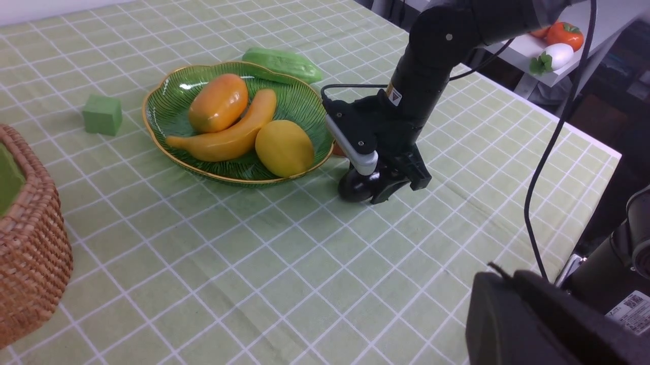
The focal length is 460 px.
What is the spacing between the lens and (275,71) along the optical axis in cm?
69.9

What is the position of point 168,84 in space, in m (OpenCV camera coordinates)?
(-0.218, -0.141, 0.628)

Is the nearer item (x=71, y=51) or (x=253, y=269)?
(x=253, y=269)

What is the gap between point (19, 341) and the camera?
0.385m

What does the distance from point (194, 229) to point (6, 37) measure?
1.486 ft

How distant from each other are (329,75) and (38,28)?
464 millimetres

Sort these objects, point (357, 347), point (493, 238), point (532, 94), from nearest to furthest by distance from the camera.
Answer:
point (357, 347) → point (493, 238) → point (532, 94)

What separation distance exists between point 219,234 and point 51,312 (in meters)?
0.176

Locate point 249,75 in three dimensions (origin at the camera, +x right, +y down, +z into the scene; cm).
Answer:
(-12.0, -17.2, 70.1)

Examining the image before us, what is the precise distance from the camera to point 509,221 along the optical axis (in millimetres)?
658

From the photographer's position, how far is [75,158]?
546 millimetres

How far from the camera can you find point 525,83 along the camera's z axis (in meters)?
1.068

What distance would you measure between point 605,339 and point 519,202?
65.3 centimetres

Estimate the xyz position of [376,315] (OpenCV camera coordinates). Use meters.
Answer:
(0.052, 0.139, 0.500)

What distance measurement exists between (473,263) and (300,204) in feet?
0.766

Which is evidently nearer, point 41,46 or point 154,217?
point 154,217

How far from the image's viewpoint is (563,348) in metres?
0.086

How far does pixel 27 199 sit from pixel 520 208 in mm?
613

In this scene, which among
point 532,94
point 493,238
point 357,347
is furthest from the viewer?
point 532,94

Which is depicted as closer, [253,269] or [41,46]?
[253,269]

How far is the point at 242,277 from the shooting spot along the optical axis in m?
0.490

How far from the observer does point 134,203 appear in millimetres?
521

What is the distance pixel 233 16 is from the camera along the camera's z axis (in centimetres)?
90.1
